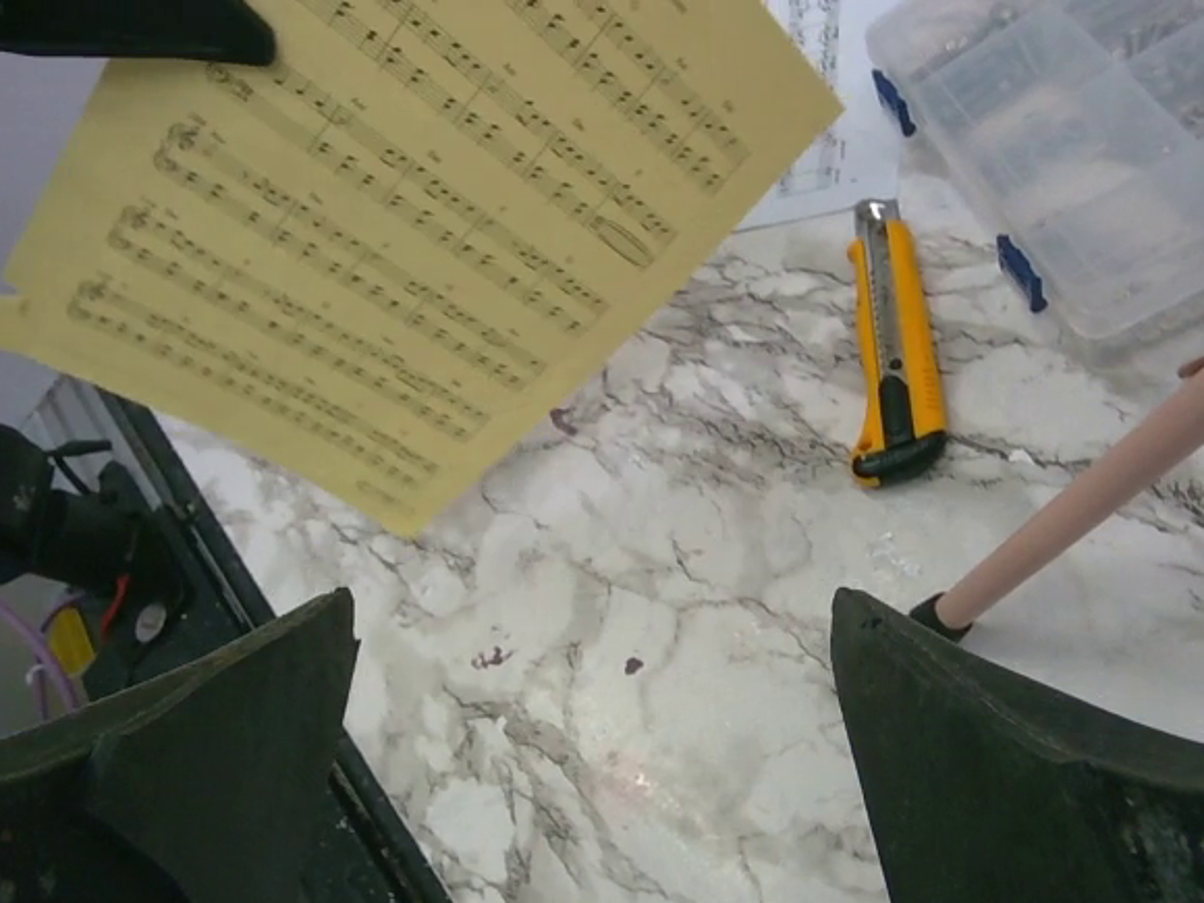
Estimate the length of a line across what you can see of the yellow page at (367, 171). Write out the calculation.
Physical size ≈ 20.1 cm
Edge pixels: (129, 63), (660, 304)
Size in the image = √((660 − 129)² + (304 − 63)²) = 583 px
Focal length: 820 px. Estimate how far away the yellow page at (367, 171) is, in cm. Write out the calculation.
Distance from the camera = focal length × physical size ÷ size in the image = 820 × 20.1 ÷ 583 = 28.3 cm
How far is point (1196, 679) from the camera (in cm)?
27.1
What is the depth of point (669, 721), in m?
0.359
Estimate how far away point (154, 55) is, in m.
0.247
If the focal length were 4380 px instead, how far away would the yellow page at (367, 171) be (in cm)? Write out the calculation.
Distance from the camera = focal length × physical size ÷ size in the image = 4380 × 20.1 ÷ 583 = 151.0 cm
